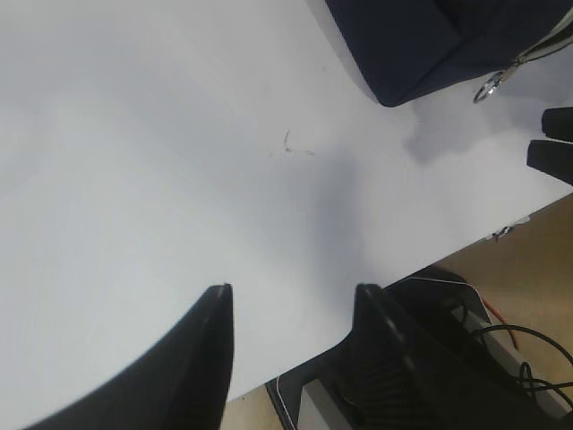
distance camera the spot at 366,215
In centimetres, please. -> Around 39.3 centimetres
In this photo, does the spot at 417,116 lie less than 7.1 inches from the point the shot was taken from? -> No
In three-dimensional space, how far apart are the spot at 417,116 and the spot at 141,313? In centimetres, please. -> Around 29.8 centimetres
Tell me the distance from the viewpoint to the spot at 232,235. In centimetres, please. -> Around 38.2 centimetres
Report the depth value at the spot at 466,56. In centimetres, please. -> Around 28.6 centimetres
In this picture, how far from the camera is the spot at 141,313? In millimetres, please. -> Around 371 millimetres
